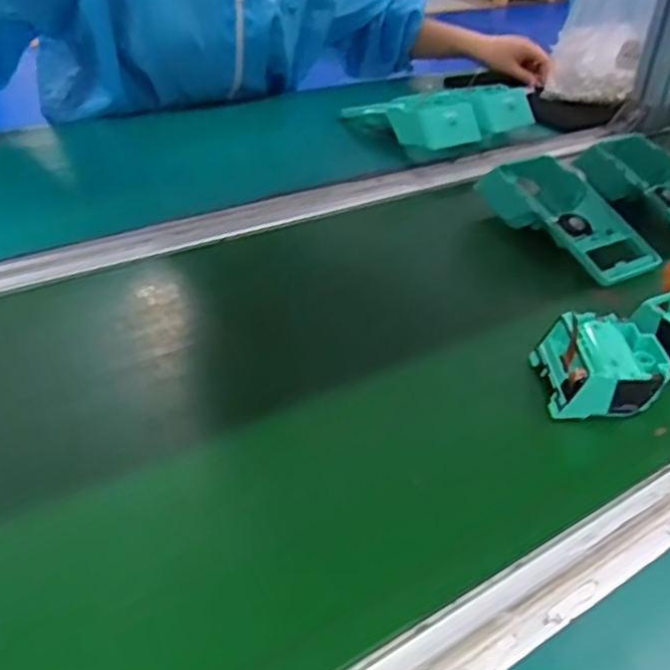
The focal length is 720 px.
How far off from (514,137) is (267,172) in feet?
1.074

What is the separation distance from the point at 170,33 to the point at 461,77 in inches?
18.00

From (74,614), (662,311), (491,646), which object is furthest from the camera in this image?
(74,614)

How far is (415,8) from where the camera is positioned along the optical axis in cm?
104.6

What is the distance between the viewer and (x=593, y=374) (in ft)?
1.537

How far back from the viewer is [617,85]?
1.051 metres

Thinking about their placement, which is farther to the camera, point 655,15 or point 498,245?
point 655,15

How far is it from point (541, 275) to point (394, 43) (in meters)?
0.577

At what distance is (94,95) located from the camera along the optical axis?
89.6 centimetres

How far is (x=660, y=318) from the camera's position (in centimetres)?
53.1

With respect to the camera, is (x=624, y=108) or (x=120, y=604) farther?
(x=624, y=108)

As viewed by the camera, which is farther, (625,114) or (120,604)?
(625,114)

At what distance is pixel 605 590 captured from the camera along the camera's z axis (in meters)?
0.375

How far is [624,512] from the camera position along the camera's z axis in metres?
0.420

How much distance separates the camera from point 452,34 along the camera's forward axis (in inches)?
42.77

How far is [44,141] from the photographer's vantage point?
0.899m

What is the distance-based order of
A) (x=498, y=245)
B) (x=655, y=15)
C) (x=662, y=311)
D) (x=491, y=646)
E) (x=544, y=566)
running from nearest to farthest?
1. (x=491, y=646)
2. (x=544, y=566)
3. (x=662, y=311)
4. (x=498, y=245)
5. (x=655, y=15)

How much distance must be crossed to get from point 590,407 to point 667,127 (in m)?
0.699

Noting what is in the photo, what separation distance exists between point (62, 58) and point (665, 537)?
887 mm

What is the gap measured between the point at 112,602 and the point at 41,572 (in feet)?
0.265

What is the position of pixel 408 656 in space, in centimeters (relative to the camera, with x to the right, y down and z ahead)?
(3.5, 15.2, 34.5)

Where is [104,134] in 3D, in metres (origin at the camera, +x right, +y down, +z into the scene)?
(-0.291, -0.256, 0.927)

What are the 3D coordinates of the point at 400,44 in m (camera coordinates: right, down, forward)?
(0.100, -0.444, 1.088)
